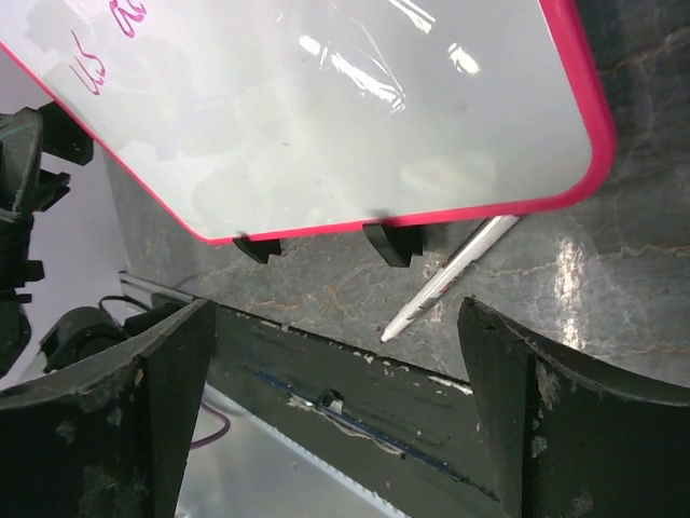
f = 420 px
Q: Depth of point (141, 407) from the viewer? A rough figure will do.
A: 9 cm
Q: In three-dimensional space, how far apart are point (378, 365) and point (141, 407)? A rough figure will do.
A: 21 cm
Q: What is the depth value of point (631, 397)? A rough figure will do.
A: 6 cm
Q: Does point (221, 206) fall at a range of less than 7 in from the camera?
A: no
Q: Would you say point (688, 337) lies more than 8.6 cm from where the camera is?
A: yes
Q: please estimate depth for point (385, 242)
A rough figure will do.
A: 21 cm
